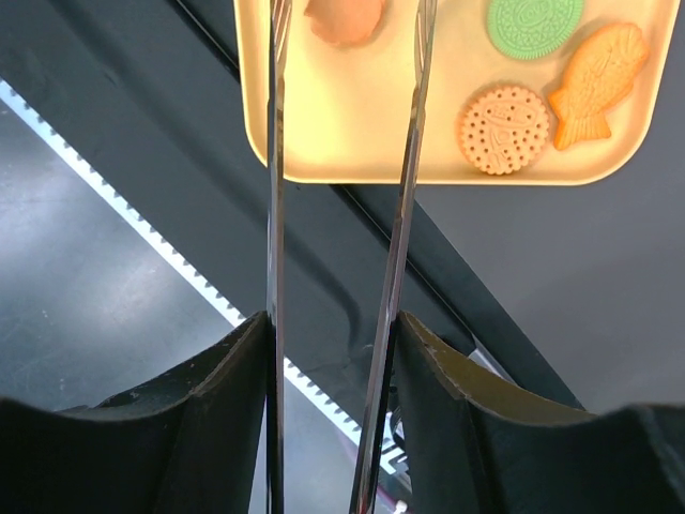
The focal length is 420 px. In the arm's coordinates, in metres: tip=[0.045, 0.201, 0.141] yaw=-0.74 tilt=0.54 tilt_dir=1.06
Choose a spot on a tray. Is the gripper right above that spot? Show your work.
Tray: at (348, 96)
Spot straight below the gripper: (362, 223)
Gap right in the image ≈ -0.011 m
Gap up in the image ≈ 0.077 m
Image right, in the arm's axes = (cos(yaw), sin(yaw)) = (cos(-0.74), sin(-0.74)) = (0.738, -0.674)
Image up, in the arm's axes = (-sin(yaw), cos(yaw)) = (0.674, 0.738)
Move = gap right × image right + gap up × image up = -0.011 × (0.738, -0.674) + 0.077 × (0.674, 0.738) = (0.044, 0.064) m
Target = tip + move = (0.045, 0.201) + (0.044, 0.064) = (0.089, 0.265) m
Length of the move = √(0.044² + 0.064²) = 0.078 m
Lined up (within 0.02 m)? 0.078 ≥ 0.02, so no
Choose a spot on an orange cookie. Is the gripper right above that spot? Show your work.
Orange cookie: at (503, 129)
Spot straight below the gripper: (362, 223)
Gap right in the image ≈ 0.077 m
Gap up in the image ≈ 0.061 m
Image right, in the arm's axes = (cos(yaw), sin(yaw)) = (cos(-0.74), sin(-0.74)) = (0.738, -0.674)
Image up, in the arm's axes = (-sin(yaw), cos(yaw)) = (0.674, 0.738)
Move = gap right × image right + gap up × image up = 0.077 × (0.738, -0.674) + 0.061 × (0.674, 0.738) = (0.098, -0.007) m
Target = tip + move = (0.045, 0.201) + (0.098, -0.007) = (0.143, 0.194) m
Length of the move = √(0.098² + (-0.007)²) = 0.098 m
Lined up (within 0.02 m)? 0.098 ≥ 0.02, so no
